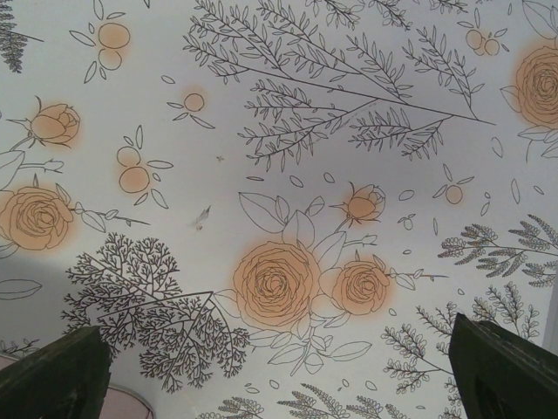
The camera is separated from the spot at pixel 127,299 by sixteen centimetres.
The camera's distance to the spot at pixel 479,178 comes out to nineteen centimetres.
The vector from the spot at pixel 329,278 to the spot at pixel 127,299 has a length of nine centimetres.
